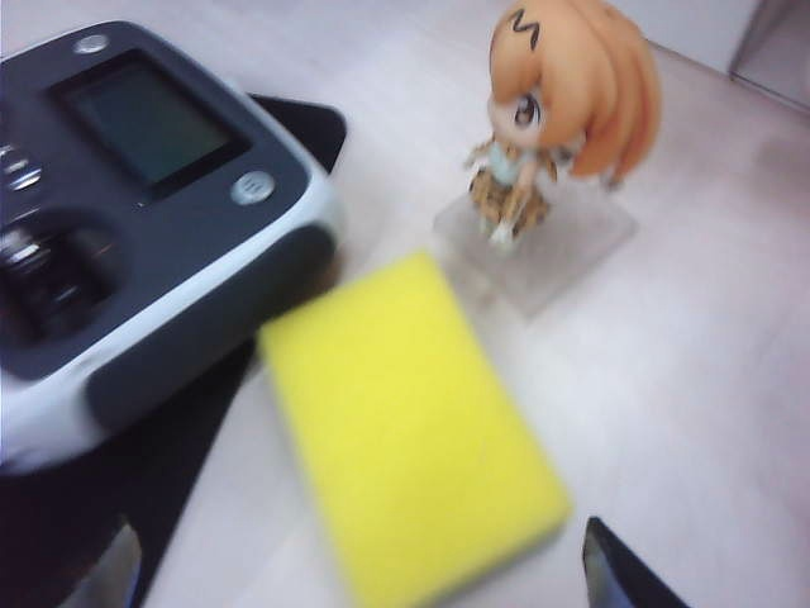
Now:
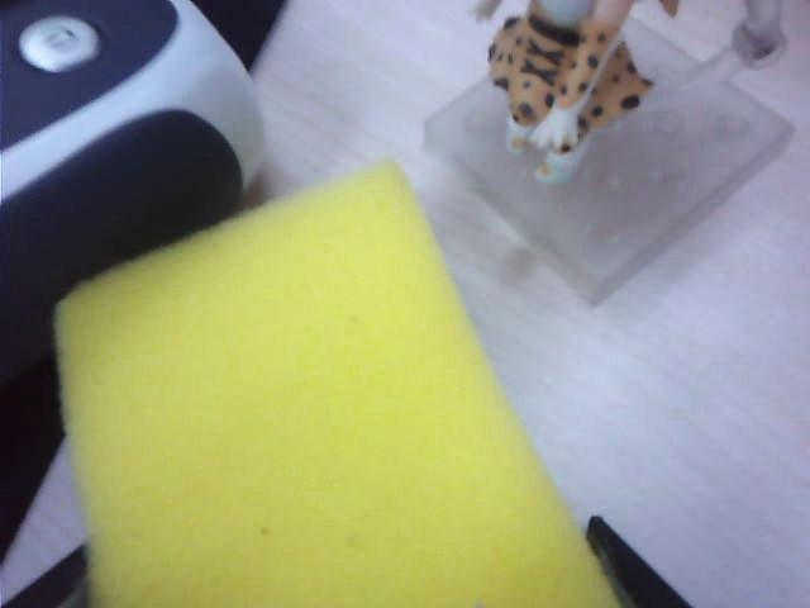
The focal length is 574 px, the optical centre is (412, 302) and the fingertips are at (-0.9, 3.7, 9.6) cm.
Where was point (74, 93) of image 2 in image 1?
[263, 217]
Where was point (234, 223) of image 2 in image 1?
[346, 285]
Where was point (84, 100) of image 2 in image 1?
[268, 222]
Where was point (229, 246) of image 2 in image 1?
[346, 298]
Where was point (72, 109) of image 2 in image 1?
[262, 227]
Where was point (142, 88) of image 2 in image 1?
[295, 213]
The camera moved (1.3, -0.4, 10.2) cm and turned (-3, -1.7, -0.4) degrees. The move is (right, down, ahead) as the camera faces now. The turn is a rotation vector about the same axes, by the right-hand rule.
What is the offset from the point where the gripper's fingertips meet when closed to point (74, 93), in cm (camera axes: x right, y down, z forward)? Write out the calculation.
In image 1: (263, 217)
Lens distortion: small
With the camera's turn undone = (263, 217) rotated by (3, 1.7, 0.4) degrees = (280, 186)
Shift in x = 280 - 74 = 206 px
Pixels from centre = 280 - 412 = -132 px
Depth = (focal length × move right - pixels from centre × move ahead) / shift = (574 × 1.3 - (-132) × 10.2) / 206 = (746.2 - (-1346.4)) / 206 = 2092.6 / 206 = 10.2 cm
Right of the camera = (x - centre x) × depth / focal length = (74 - 412) × 10.2 / 574 = -6.0 cm
Down from the camera = (y - centre y) × depth / focal length = (93 - 302) × 10.2 / 574 = -3.7 cm
From the fingertips = (right, down, depth) - fingertips = (-6.0, -3.7, 10.2) - (-0.9, 3.7, 9.6) = (-5.1, -7.4, 0.6) cm
Would the fingertips close on that exact spot? no
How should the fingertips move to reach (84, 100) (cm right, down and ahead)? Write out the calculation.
In image 1: (268, 222)
Lens distortion: small
With the camera's turn undone = (268, 222) rotated by (3, 1.7, 0.4) degrees = (285, 191)
Shift in x = 285 - 84 = 201 px
Pixels from centre = 285 - 412 = -127 px
Depth = (focal length × move right - pixels from centre × move ahead) / shift = (574 × 1.3 - (-127) × 10.2) / 201 = (746.2 - (-1295.4)) / 201 = 2041.6 / 201 = 10.2 cm
Right of the camera = (x - centre x) × depth / focal length = (84 - 412) × 10.2 / 574 = -5.8 cm
Down from the camera = (y - centre y) × depth / focal length = (100 - 302) × 10.2 / 574 = -3.6 cm
From the fingertips = (right, down, depth) - fingertips = (-5.8, -3.6, 10.2) - (-0.9, 3.7, 9.6) = (-4.9, -7.3, 0.6) cm
Would the fingertips close on that exact spot? no
